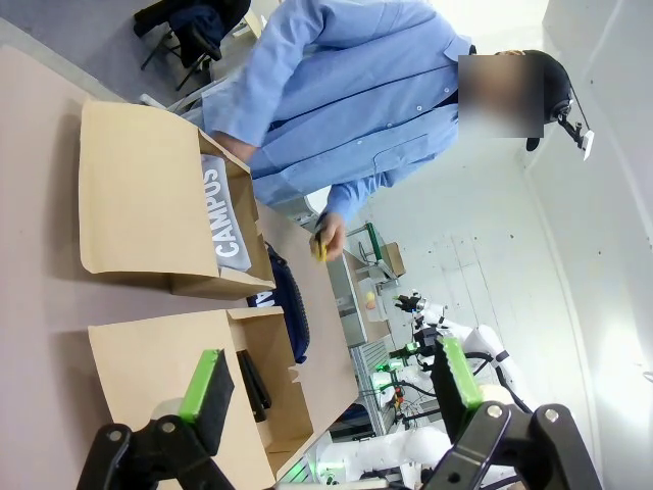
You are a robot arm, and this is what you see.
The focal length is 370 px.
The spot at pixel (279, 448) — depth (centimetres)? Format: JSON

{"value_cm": 53.5}

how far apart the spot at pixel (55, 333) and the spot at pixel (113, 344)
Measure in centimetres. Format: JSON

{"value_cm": 6.5}

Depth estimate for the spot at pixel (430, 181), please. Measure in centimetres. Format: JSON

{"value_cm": 370.4}

